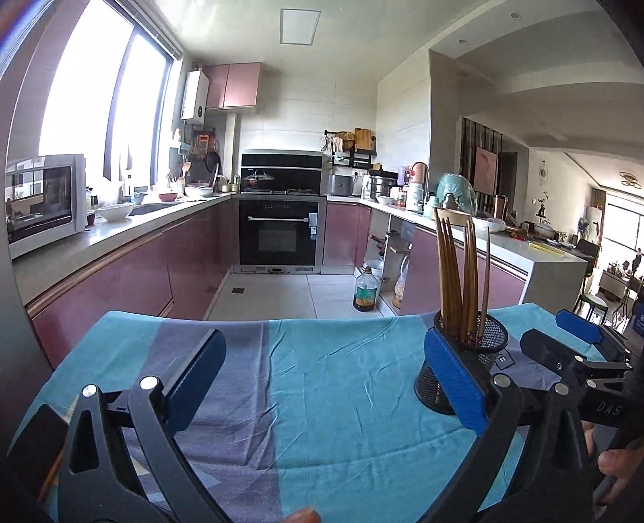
Between the surface at (x=354, y=206) and the surface at (x=469, y=305), how far is it? A rough figure will do. Answer in a sentence. -> From the surface at (x=469, y=305) to the surface at (x=354, y=206) it is 2.1 m.
How far does the surface at (x=254, y=115) sit from the surface at (x=408, y=229)? A rough figure will do. Answer in a sentence. -> The vector from the surface at (x=408, y=229) to the surface at (x=254, y=115) has a length of 2.1 m.
Estimate the real-world distance between the surface at (x=325, y=273) and the surface at (x=259, y=289). A rough figure will do. Answer in a sentence. -> The direct distance between the surface at (x=325, y=273) and the surface at (x=259, y=289) works out to 0.7 m.
